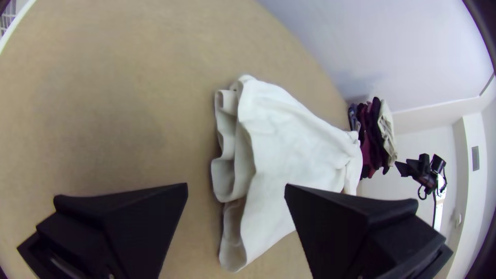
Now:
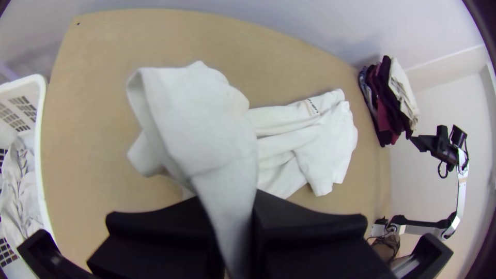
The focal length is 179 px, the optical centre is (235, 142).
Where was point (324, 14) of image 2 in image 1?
[342, 45]
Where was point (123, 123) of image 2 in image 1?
[144, 60]
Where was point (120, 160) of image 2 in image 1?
[121, 116]
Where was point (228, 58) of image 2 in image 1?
[270, 49]
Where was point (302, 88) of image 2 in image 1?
[318, 105]
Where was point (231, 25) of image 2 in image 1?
[271, 21]
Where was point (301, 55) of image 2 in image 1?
[317, 75]
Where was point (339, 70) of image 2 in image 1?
[338, 100]
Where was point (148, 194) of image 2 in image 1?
hidden
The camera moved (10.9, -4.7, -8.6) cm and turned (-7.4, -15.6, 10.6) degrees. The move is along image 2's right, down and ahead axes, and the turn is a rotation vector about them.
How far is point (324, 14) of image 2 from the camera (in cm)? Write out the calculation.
In image 1: (342, 45)
Lens distortion: too large to triangulate
Depth ~ 36.6 cm
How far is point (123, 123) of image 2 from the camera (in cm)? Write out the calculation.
In image 1: (144, 60)
Lens distortion: too large to triangulate
Depth ~ 22.3 cm
